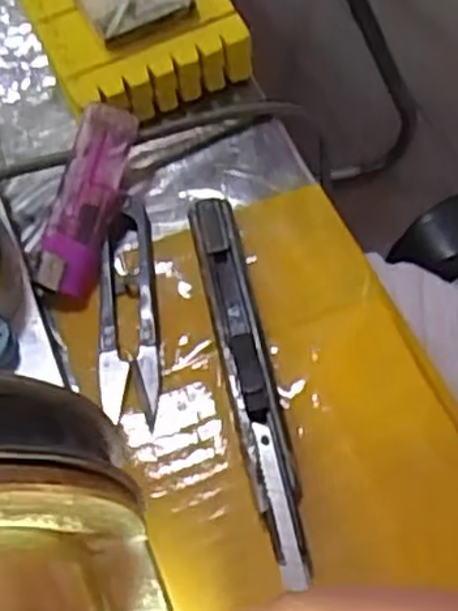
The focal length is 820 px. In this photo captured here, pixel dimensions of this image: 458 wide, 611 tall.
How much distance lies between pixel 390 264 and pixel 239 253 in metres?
0.169

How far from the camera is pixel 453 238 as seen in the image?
46.8 centimetres

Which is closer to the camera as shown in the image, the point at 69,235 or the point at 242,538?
the point at 242,538

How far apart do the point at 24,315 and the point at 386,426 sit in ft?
0.465

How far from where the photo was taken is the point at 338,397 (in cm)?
29.6

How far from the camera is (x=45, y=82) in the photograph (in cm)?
40.0

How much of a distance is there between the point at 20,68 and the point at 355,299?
0.207 meters

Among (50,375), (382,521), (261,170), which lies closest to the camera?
(382,521)

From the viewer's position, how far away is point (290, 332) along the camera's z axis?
0.315 metres

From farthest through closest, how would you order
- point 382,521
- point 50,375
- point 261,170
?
1. point 261,170
2. point 50,375
3. point 382,521

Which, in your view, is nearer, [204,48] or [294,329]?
[294,329]

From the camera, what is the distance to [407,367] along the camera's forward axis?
305 mm

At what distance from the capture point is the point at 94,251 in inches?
13.12

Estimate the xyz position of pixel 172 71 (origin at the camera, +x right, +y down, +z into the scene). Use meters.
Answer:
(-0.024, -0.099, 0.361)

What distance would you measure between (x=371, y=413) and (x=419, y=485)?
0.032 meters

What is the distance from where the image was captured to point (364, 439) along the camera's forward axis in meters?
0.288

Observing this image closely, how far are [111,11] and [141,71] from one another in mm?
29

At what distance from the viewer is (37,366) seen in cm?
30.3

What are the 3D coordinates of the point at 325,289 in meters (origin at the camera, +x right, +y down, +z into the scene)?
(0.038, -0.006, 0.322)

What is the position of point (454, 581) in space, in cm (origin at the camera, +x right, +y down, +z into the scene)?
(7.1, 8.7, 25.4)

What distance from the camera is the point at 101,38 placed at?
1.196 ft

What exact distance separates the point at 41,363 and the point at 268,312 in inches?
3.50

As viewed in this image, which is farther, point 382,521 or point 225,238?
point 225,238
